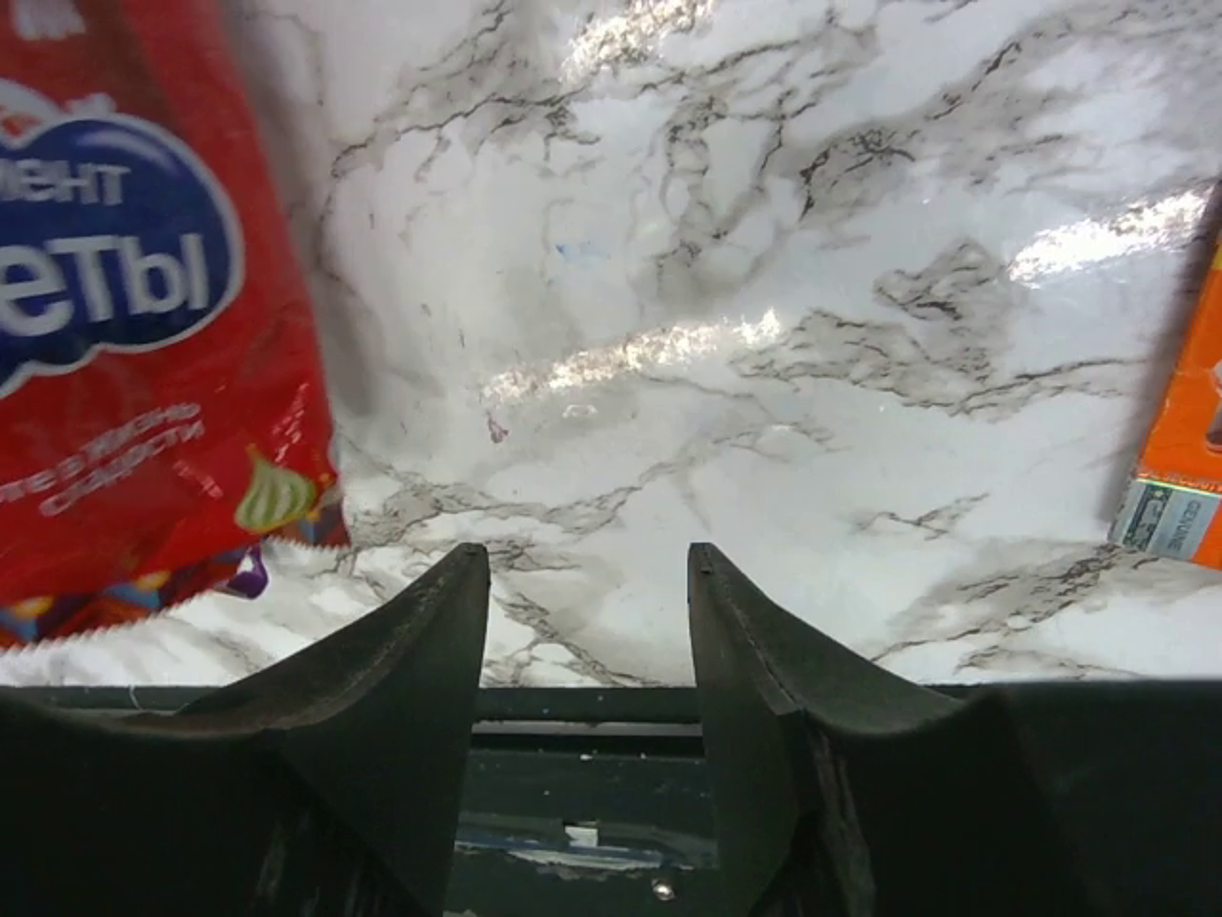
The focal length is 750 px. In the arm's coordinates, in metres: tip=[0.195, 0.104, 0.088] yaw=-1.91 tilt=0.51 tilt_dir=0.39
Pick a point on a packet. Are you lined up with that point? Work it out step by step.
Packet: at (167, 425)
Spot straight below the gripper: (688, 410)
Offset right in the picture ≈ -0.112 m
Offset up in the picture ≈ 0.010 m
Picture right, in the arm's axes = (cos(yaw), sin(yaw)) = (cos(-1.91), sin(-1.91)) = (-0.333, -0.943)
Picture up, in the arm's axes = (-sin(yaw), cos(yaw)) = (0.943, -0.333)
Move = offset right × picture right + offset up × picture up = -0.112 × (-0.333, -0.943) + 0.010 × (0.943, -0.333) = (0.047, 0.102) m
Target = tip + move = (0.195, 0.104) + (0.047, 0.102) = (0.242, 0.206) m
Distance to move = √(0.047² + 0.102²) = 0.112 m
Lined up (within 0.02 m)? 0.112 ≥ 0.02, so no
